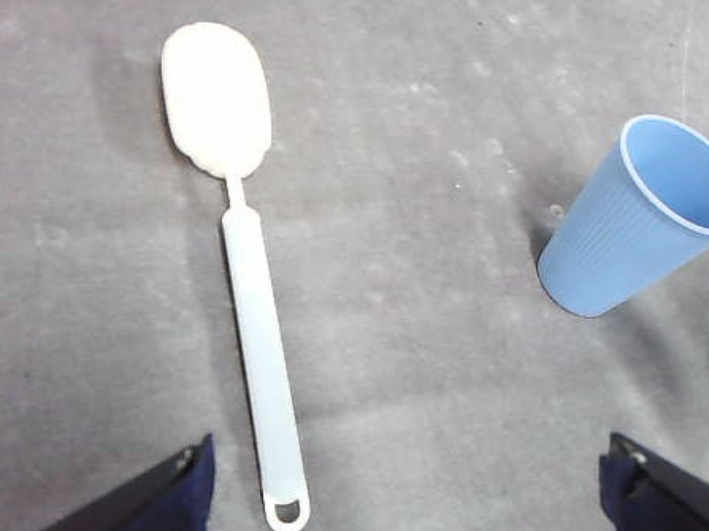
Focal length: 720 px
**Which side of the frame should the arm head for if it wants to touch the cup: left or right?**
Right

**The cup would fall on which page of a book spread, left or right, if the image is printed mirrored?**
Left

